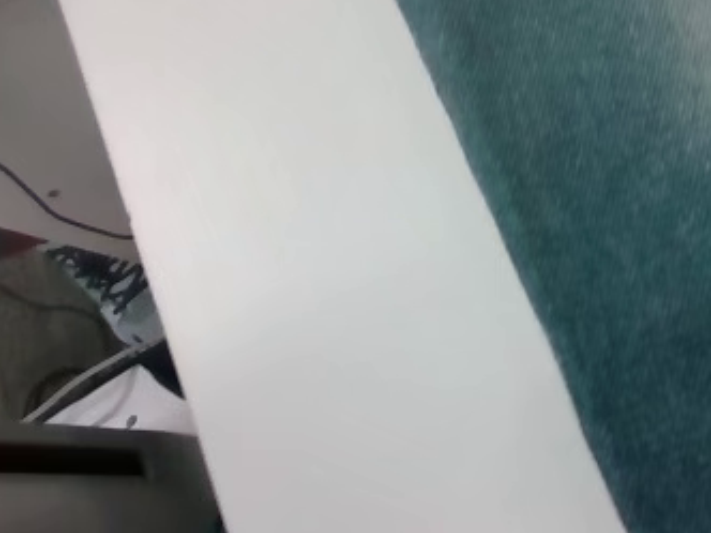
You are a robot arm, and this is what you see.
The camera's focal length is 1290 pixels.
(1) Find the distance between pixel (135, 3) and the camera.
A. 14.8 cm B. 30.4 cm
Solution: B
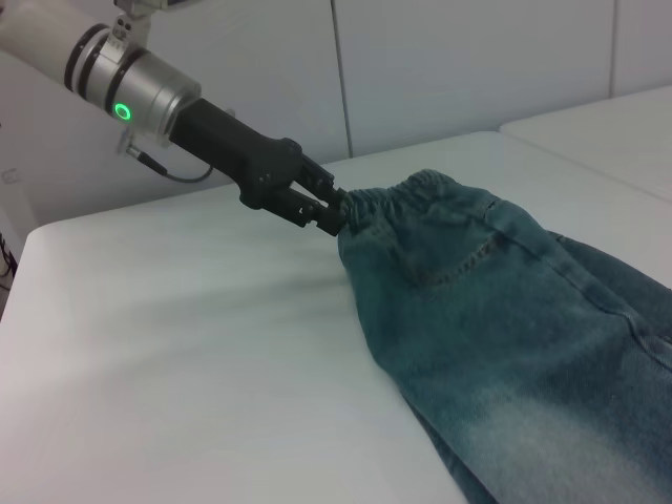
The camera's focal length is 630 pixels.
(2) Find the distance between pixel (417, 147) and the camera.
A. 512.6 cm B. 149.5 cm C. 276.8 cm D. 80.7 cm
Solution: D
